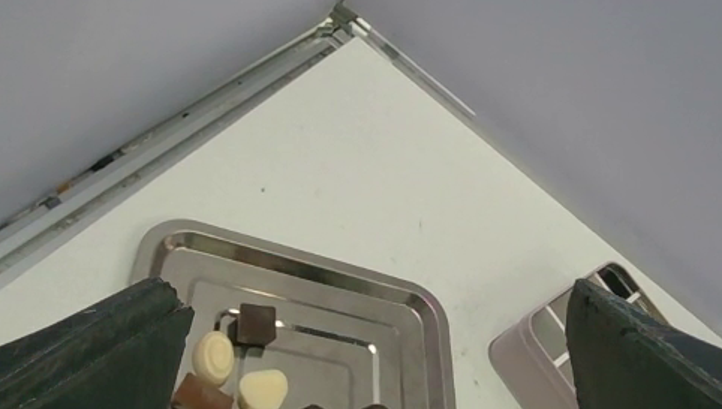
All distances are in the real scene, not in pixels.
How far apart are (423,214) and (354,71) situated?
0.20 m

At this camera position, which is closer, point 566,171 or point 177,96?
point 177,96

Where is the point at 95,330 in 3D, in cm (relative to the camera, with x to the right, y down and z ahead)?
(-4.5, 2.1, 11.1)

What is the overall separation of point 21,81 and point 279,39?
0.36 m

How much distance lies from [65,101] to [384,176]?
1.003 feet

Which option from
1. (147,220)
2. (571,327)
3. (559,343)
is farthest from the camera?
(559,343)

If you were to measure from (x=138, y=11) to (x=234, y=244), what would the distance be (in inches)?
7.00

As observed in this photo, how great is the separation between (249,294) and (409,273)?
6.21 inches

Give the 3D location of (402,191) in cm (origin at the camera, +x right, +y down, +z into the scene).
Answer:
(4.2, -1.3, 64.8)

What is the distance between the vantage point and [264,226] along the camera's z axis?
54.2 centimetres

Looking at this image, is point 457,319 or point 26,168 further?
point 457,319

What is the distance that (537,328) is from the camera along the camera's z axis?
0.56 metres

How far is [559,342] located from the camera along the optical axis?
1.795ft

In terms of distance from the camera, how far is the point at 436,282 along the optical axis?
595 mm

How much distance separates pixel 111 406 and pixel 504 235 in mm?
599

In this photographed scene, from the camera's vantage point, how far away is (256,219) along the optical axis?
543 millimetres

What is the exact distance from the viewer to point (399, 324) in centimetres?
54.2

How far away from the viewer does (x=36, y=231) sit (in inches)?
18.95

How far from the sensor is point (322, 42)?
761mm

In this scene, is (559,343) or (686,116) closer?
(559,343)

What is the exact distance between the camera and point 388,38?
0.81 metres

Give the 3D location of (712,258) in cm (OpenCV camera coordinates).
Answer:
(41.9, 6.4, 74.9)

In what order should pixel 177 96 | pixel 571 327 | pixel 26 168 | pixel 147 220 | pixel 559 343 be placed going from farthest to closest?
pixel 177 96 → pixel 559 343 → pixel 147 220 → pixel 26 168 → pixel 571 327
